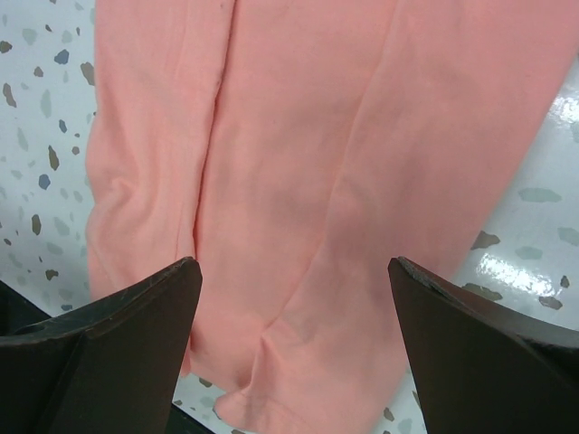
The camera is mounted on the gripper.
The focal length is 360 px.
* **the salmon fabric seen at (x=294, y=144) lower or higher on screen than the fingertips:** higher
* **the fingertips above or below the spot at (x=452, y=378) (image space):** above
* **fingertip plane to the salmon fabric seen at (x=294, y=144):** 0.08 m
